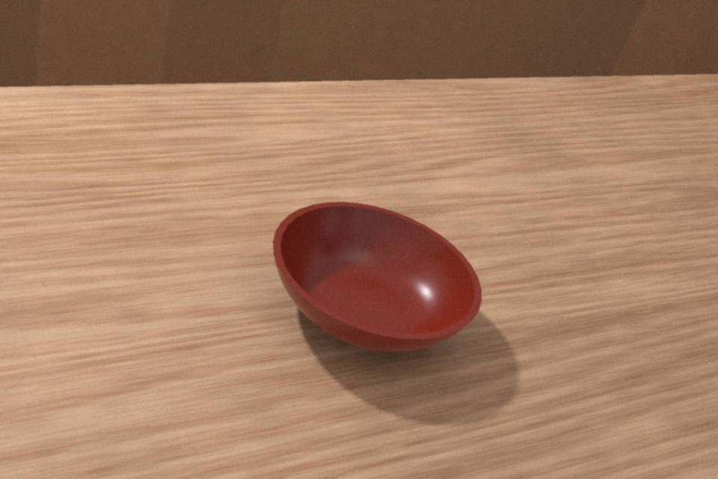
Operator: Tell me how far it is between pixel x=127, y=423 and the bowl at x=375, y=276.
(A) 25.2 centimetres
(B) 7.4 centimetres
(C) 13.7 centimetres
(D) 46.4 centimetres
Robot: C
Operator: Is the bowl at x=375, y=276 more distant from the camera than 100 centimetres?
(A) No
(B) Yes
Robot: A
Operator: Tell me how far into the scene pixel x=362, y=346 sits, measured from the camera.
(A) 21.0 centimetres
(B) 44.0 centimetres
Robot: B
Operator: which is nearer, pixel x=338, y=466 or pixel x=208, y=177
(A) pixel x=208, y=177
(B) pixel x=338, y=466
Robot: B
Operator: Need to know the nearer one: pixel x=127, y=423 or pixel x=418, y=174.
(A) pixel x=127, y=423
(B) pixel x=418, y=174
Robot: A
